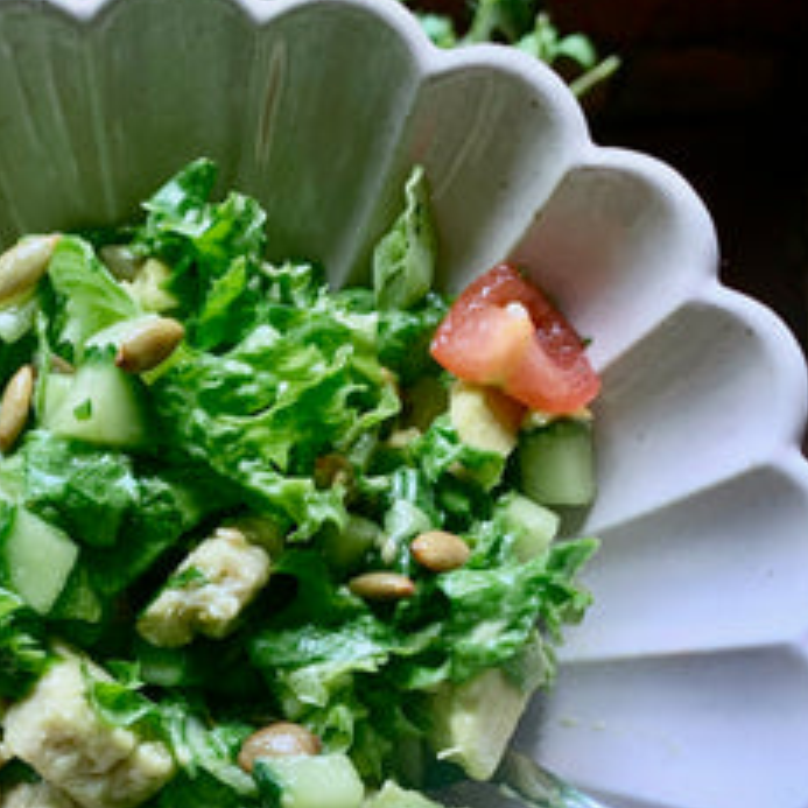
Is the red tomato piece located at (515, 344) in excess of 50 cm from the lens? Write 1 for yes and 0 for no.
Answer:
0
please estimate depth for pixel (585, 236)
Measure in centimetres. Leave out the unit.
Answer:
35.3
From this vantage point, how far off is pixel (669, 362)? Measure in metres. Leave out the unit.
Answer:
0.350
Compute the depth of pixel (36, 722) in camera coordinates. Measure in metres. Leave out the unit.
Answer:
0.325
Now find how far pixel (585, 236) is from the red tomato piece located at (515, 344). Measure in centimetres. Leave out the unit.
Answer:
2.4
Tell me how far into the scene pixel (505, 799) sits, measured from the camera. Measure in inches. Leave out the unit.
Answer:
14.5
